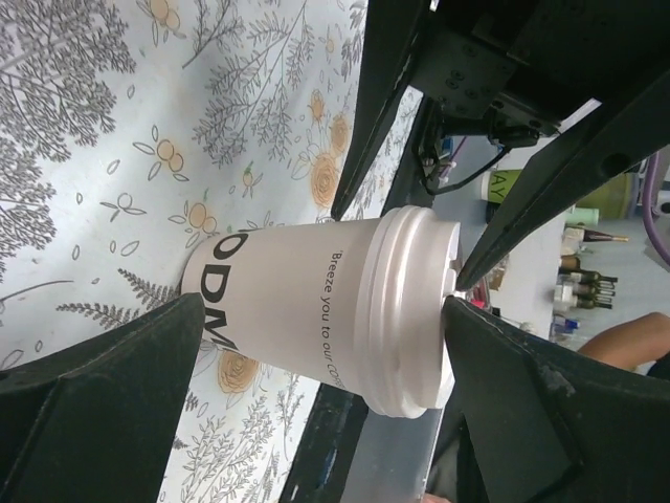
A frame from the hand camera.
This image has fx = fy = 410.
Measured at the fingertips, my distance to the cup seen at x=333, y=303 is 0.6 centimeters.
